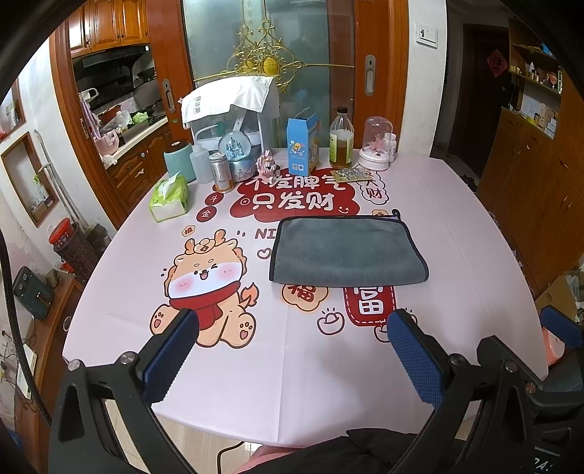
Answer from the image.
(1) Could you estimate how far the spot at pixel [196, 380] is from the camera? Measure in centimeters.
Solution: 28.6 cm
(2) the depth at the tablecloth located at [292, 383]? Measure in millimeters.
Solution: 284 mm
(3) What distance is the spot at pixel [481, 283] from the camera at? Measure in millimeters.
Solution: 357 mm
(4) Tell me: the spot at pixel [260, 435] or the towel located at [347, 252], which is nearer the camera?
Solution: The spot at pixel [260, 435]
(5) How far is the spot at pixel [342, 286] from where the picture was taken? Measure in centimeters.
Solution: 38.1 cm
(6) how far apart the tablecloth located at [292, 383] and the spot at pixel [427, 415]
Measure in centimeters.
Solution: 22.2 cm
